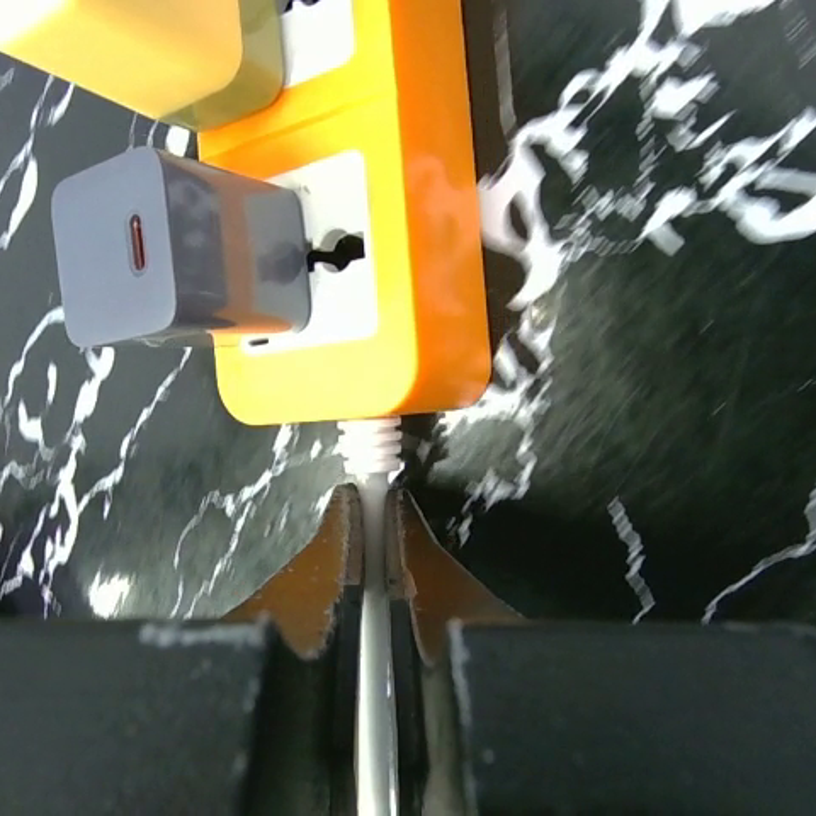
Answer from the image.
### Suppose the orange socket strip at pixel (390, 109) and the yellow plug at pixel (191, 63) switched positions. On which side of the yellow plug at pixel (191, 63) would the orange socket strip at pixel (390, 109) then be, right or left?
left

### Interpolating halfway from the yellow plug at pixel (191, 63) toward the orange socket strip at pixel (390, 109), is the new point to the right or left of where you started?
right

